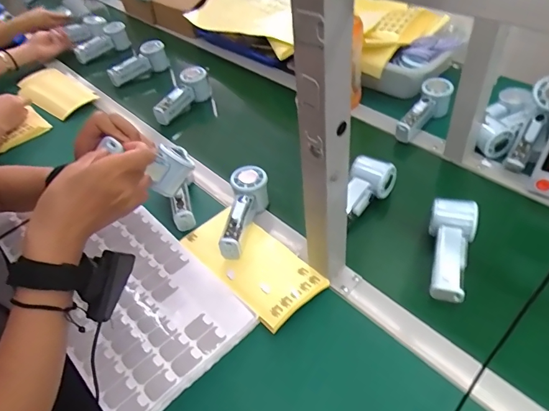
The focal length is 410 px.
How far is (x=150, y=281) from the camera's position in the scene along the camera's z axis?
1.909 ft

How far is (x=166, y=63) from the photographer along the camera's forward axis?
1.120 m

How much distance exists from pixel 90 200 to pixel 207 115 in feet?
2.041

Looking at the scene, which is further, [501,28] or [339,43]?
[501,28]

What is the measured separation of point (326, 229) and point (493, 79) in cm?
37.7

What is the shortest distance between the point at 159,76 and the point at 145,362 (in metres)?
0.859

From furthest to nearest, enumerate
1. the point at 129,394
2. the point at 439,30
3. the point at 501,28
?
the point at 439,30 > the point at 501,28 > the point at 129,394

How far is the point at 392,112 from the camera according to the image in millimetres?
919

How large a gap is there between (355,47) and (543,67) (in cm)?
55.2

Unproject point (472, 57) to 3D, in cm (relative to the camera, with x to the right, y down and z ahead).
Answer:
(29.3, -21.9, 59.5)

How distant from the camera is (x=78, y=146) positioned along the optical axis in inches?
18.90

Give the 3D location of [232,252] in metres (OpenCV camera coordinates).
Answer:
(-0.059, 0.067, 0.588)

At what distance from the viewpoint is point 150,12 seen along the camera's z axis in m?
1.331

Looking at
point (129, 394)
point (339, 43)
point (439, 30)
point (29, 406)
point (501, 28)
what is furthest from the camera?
point (439, 30)

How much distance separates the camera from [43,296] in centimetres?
39.4

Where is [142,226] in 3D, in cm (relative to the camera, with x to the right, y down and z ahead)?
(-20.7, 3.3, 65.5)

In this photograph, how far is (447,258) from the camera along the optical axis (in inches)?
21.28

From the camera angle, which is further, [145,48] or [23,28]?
[23,28]

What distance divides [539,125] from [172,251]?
617mm

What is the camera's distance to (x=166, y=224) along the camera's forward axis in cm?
65.1

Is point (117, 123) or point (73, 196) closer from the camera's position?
point (73, 196)

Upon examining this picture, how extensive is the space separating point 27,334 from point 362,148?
2.290 feet

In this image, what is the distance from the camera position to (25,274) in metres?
0.385
